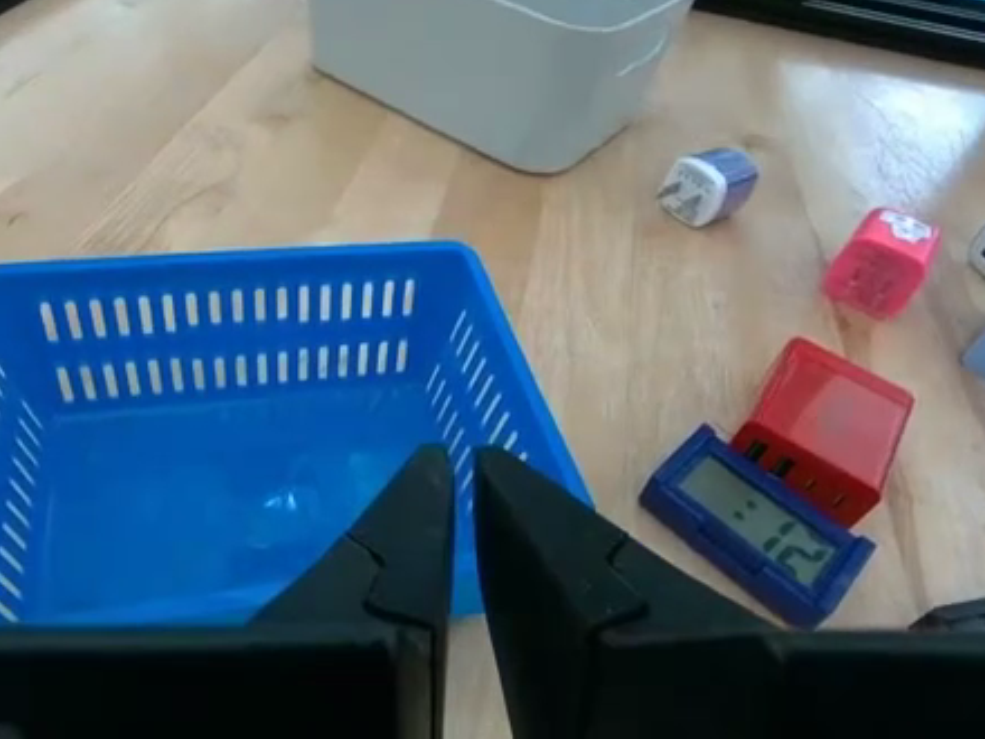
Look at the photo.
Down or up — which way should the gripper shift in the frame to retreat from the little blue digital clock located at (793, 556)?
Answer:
Up
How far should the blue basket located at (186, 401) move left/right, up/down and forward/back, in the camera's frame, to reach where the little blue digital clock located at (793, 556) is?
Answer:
Right 7.7 inches, down 1.8 inches and back 1.1 inches
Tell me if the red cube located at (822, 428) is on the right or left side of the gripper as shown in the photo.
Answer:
Right
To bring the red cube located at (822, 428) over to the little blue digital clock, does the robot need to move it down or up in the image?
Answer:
Down
